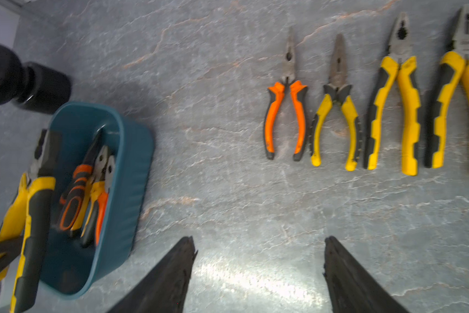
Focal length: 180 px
> Would a gripper starting at the left edge of the image have more or less risk of hitting the yellow-handled pliers @ (x=399, y=62) than one at the right edge?
A. less B. more
A
> If the orange pliers @ (x=297, y=89) were moved halfway toward the yellow-handled pliers @ (x=399, y=62), would it then be right of the yellow-handled pliers @ (x=399, y=62) in the camera's view?
A. yes B. no
B
